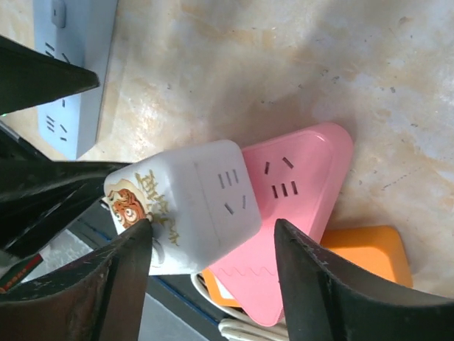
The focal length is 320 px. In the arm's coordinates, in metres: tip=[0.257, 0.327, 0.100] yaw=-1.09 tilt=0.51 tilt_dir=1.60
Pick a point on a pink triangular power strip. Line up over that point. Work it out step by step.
Pink triangular power strip: pixel (293, 192)
Spot straight below the gripper: (214, 223)
Offset right in the image ≈ 0.026 m
Offset up in the image ≈ -0.004 m
Image right, in the arm's axes = (cos(yaw), sin(yaw)) = (cos(-1.09), sin(-1.09)) = (0.462, -0.887)
Image up, in the arm's axes = (-sin(yaw), cos(yaw)) = (0.887, 0.462)
Move = offset right × image right + offset up × image up = 0.026 × (0.462, -0.887) + (-0.004) × (0.887, 0.462) = (0.008, -0.025) m
Goal = tip + move = (0.257, 0.327) + (0.008, -0.025) = (0.265, 0.302) m
Distance to move = √(0.008² + (-0.025)²) = 0.026 m
Lined up before moving (within 0.02 m)? 0.026 ≥ 0.02, so no
